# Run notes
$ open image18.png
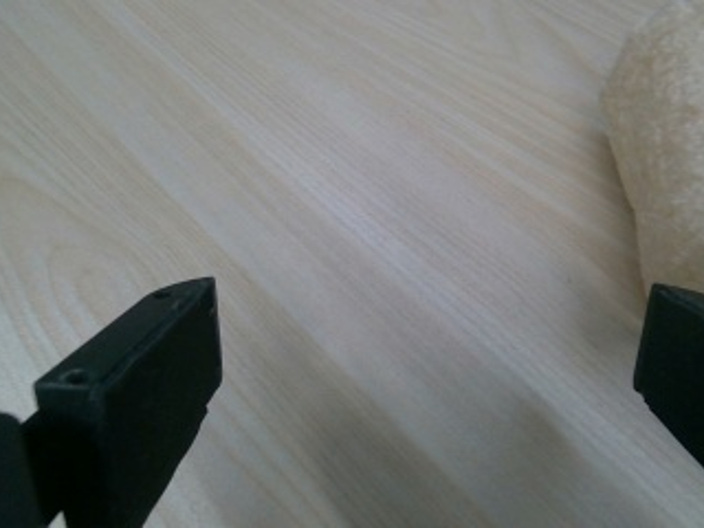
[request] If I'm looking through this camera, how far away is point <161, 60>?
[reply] Around 187mm.
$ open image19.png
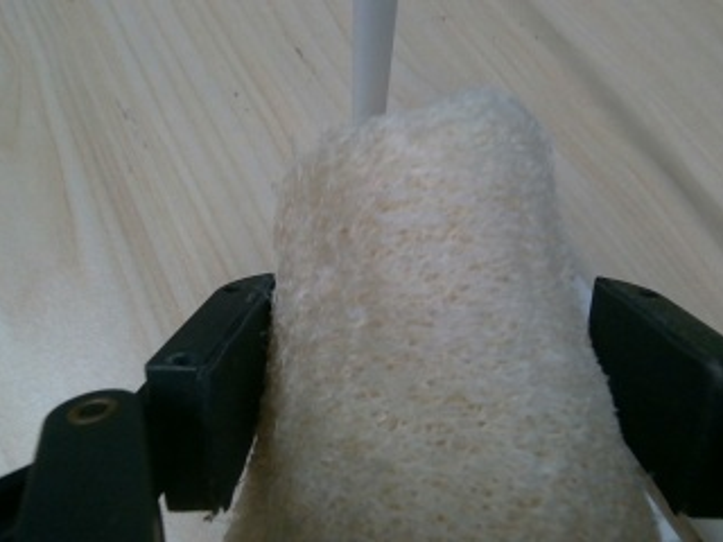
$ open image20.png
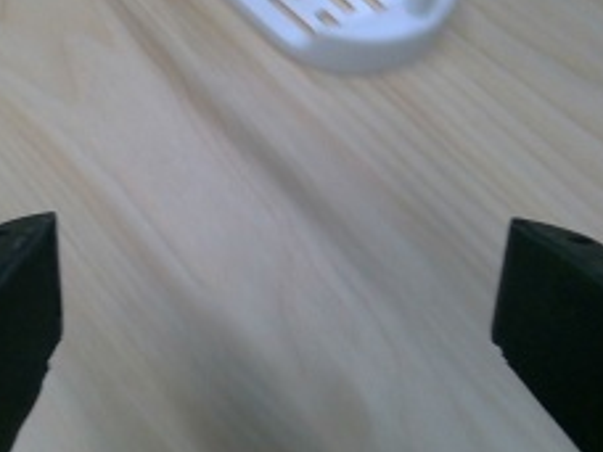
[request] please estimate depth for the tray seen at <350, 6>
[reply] I'd say 195mm.
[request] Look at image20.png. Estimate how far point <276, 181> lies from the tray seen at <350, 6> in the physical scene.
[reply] They're about 71mm apart.
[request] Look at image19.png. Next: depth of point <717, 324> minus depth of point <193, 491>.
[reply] It's 68mm farther away.
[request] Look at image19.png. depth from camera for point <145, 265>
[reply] 138mm from the camera.
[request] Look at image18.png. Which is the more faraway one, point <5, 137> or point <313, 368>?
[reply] Point <5, 137> is further away.
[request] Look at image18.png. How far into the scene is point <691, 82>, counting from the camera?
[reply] 104mm.
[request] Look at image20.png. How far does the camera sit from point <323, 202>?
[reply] Estimated at 167mm.
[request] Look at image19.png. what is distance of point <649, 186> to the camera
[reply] 153mm from the camera.
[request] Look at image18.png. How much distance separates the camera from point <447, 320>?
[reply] It's about 132mm away.
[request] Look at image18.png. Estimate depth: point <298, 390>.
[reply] About 127mm from the camera.
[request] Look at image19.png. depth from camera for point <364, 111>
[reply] About 88mm.
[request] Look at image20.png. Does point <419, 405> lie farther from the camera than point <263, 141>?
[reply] no
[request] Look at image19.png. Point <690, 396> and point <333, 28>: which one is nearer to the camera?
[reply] Point <690, 396> is the nearer one.
